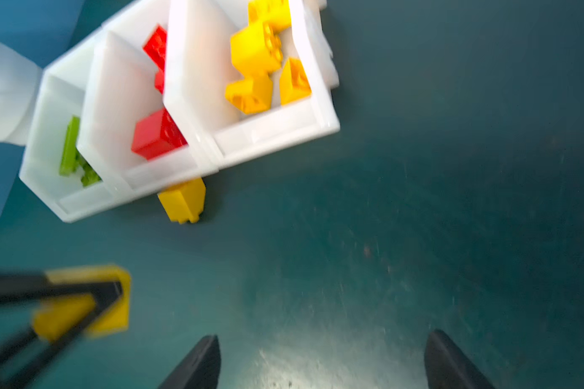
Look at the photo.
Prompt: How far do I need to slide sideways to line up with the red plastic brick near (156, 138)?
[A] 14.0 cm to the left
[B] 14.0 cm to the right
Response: A

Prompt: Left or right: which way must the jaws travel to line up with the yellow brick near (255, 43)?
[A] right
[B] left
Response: B

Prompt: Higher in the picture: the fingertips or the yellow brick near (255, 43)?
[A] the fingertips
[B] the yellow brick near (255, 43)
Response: B

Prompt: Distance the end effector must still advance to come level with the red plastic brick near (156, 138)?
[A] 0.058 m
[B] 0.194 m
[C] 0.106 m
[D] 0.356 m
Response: B

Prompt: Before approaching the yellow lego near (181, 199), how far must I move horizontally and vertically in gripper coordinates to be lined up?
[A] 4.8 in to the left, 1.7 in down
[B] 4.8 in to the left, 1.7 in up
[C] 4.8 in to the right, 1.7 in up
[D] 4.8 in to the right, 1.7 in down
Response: A

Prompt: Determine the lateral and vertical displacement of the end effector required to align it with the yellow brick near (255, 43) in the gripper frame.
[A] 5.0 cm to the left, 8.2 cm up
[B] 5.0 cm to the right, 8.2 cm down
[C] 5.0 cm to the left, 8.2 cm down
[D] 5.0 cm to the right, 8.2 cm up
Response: A

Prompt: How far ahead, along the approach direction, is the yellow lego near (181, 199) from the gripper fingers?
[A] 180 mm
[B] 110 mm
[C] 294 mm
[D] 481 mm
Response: A

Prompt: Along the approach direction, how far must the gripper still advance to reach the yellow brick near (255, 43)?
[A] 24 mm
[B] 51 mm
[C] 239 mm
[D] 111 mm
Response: C

